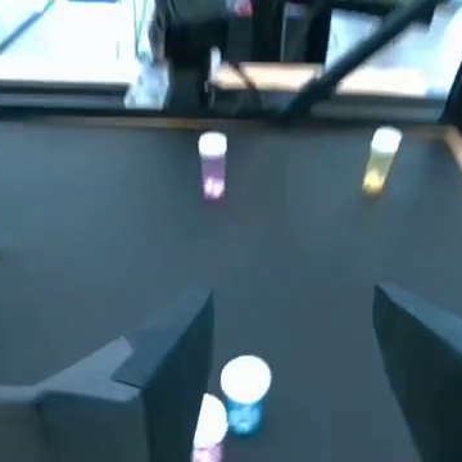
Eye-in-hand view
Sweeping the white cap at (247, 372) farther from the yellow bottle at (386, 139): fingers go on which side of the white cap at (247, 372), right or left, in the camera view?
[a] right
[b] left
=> [a]
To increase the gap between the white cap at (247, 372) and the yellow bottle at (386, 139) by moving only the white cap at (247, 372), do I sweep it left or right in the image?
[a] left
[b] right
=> [a]
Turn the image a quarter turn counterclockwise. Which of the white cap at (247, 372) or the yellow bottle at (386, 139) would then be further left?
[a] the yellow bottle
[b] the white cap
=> [a]
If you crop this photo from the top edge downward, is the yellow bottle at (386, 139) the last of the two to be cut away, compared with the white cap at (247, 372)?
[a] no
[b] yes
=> [a]
